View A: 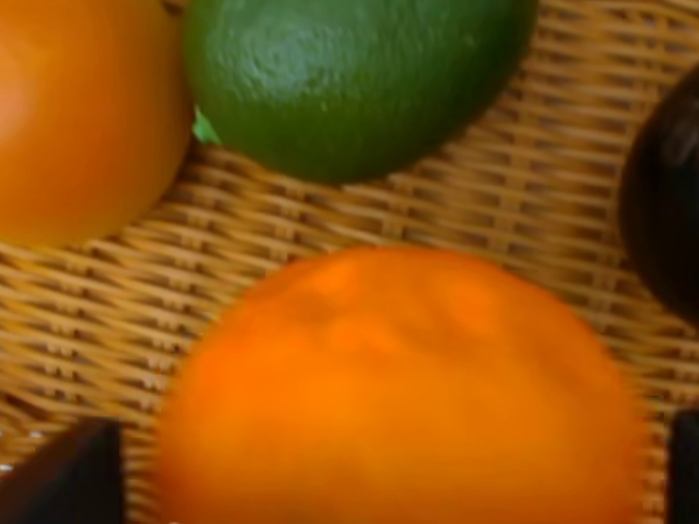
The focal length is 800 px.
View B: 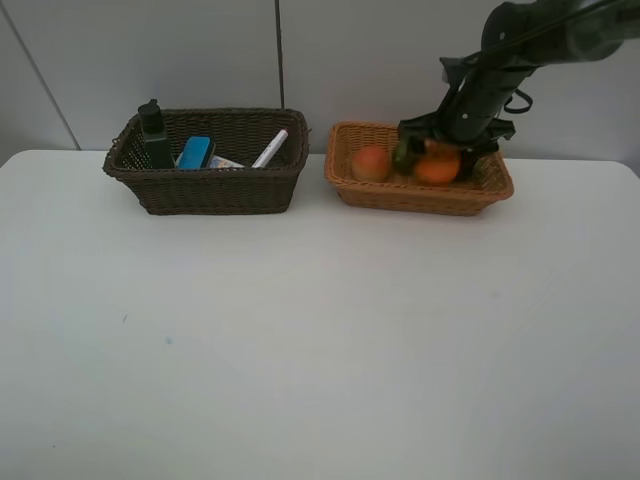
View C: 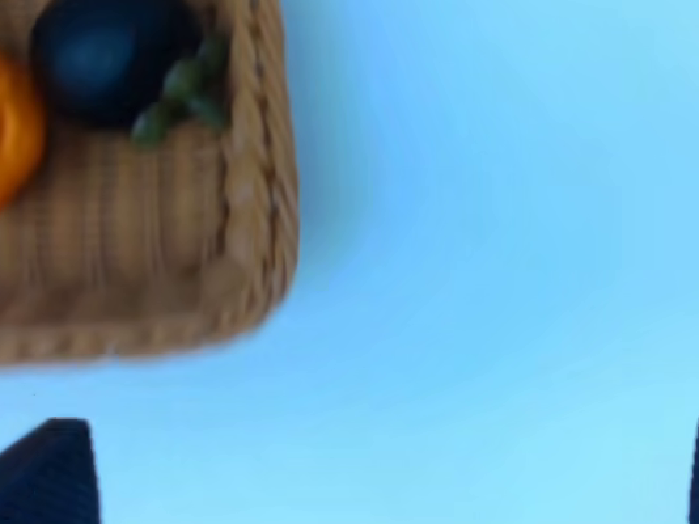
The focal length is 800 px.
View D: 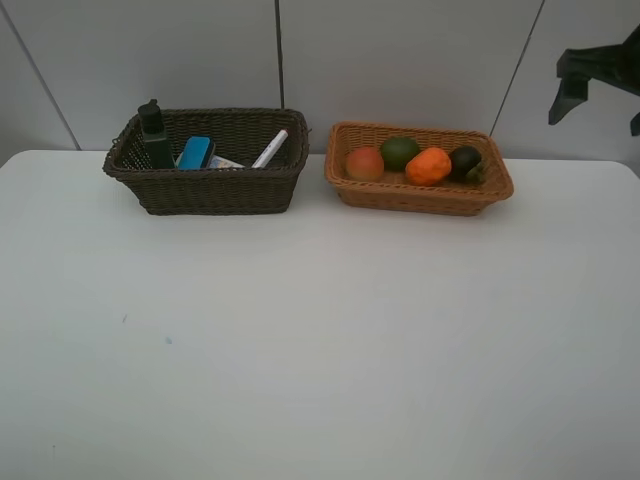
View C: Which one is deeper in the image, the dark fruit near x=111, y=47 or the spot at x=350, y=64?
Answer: The spot at x=350, y=64.
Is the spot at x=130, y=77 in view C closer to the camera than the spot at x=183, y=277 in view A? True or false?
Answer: False.
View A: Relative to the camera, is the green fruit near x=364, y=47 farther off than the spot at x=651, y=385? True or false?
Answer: False.
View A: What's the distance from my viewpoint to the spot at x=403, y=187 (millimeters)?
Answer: 206 mm.
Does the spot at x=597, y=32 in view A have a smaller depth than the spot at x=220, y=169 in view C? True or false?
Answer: True.
